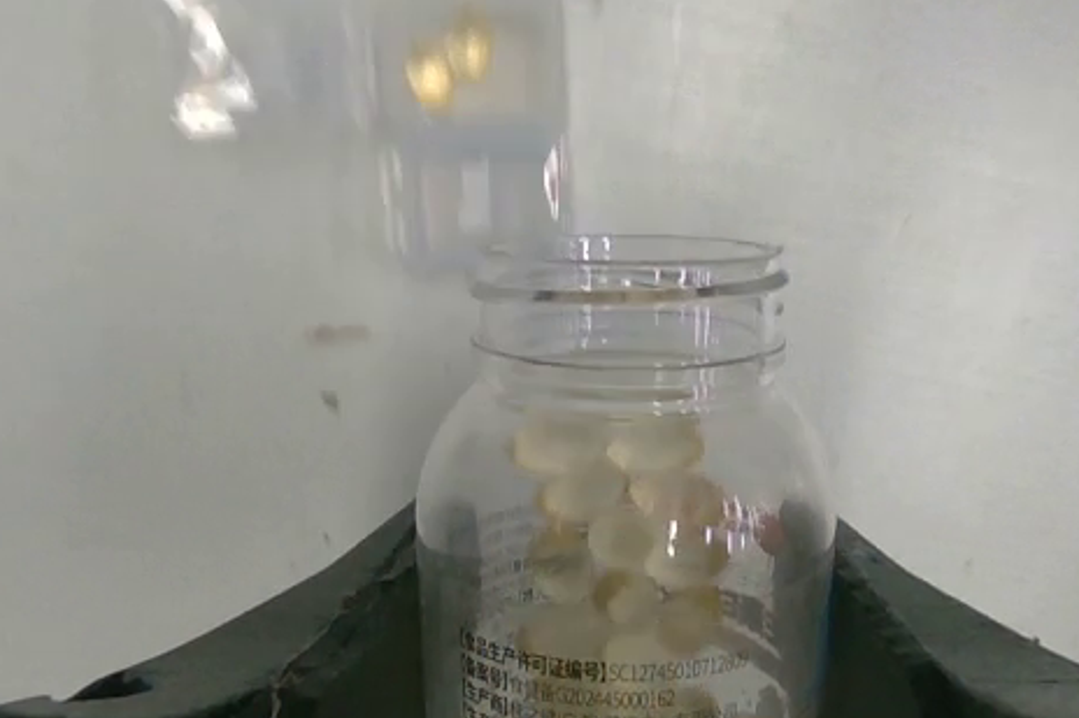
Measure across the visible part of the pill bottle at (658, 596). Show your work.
Real size ~ 4.8 cm
Edge pixels: (422, 596), (826, 596)
Apparent size = 826 - 422 = 404 px
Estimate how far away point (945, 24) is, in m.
0.199
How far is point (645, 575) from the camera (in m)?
0.094
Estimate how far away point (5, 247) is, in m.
0.213
